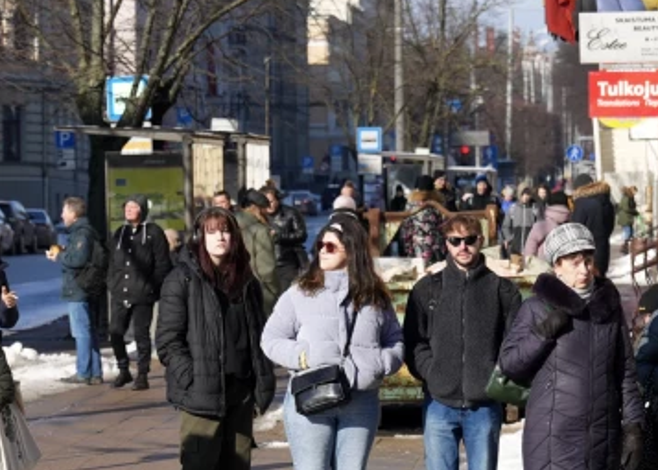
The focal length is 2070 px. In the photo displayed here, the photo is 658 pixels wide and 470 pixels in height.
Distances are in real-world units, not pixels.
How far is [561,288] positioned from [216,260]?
194cm

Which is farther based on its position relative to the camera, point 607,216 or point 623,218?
point 623,218

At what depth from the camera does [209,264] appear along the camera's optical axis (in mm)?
9119

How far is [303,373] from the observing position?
869 centimetres

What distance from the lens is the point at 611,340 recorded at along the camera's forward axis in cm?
776

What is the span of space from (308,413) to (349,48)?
60244 millimetres

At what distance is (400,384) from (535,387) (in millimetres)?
6685

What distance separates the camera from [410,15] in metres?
66.3

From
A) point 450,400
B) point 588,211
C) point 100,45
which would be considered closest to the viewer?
point 450,400

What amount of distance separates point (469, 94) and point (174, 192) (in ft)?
146

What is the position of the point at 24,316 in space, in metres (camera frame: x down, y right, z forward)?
(1.14, -4.29, 29.54)

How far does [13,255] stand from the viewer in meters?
55.4

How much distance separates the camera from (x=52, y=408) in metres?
17.2

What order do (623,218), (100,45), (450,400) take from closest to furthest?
(450,400), (100,45), (623,218)

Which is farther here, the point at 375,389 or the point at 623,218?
the point at 623,218

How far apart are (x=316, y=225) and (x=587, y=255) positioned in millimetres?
60064

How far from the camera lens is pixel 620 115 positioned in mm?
23284

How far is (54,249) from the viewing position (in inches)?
710

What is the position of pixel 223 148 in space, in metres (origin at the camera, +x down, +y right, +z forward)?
(-1.10, -1.33, 26.33)

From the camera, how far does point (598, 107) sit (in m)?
23.6

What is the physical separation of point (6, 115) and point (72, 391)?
5637 cm

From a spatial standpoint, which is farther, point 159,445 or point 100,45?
point 100,45

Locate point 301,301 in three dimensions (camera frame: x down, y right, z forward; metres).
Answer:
(0.28, -0.12, 8.85)
